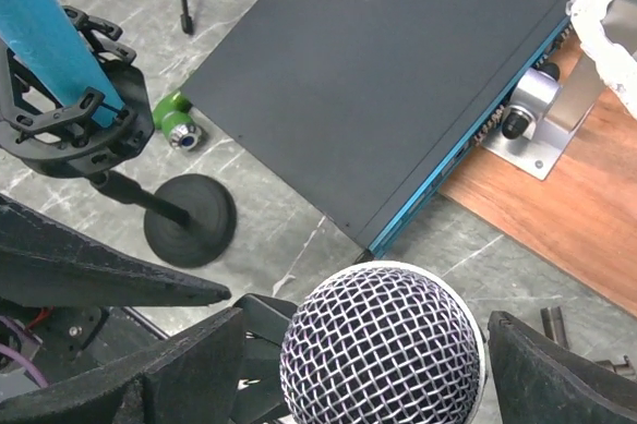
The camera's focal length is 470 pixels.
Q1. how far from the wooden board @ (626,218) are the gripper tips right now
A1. Approximately 15.8 in

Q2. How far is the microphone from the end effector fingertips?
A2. Approximately 1.8 in

